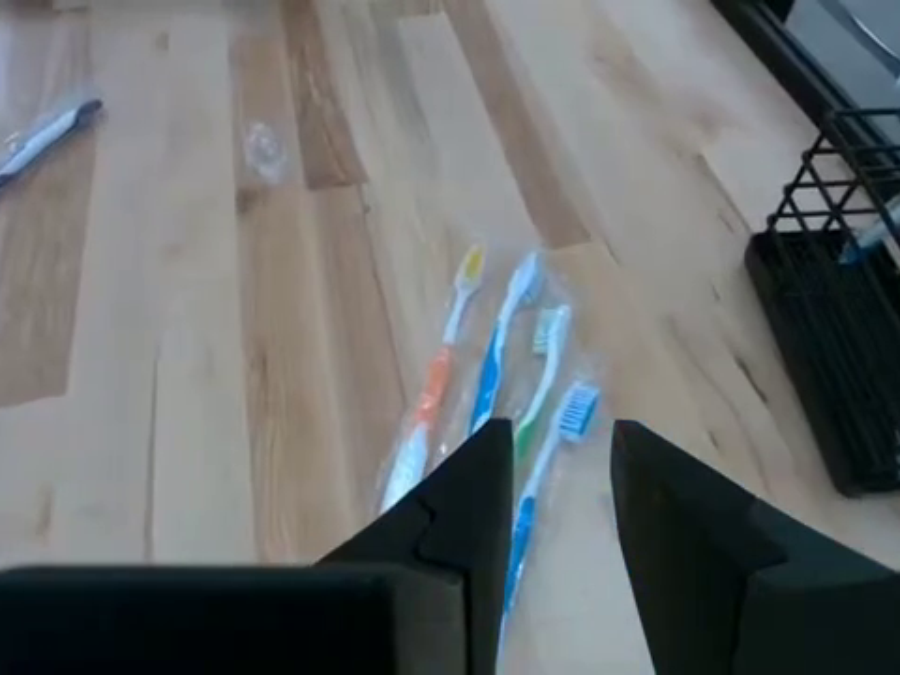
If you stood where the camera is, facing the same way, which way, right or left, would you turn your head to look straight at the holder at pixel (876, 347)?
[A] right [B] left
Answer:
[A] right
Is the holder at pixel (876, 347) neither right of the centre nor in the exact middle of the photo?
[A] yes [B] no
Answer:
[B] no
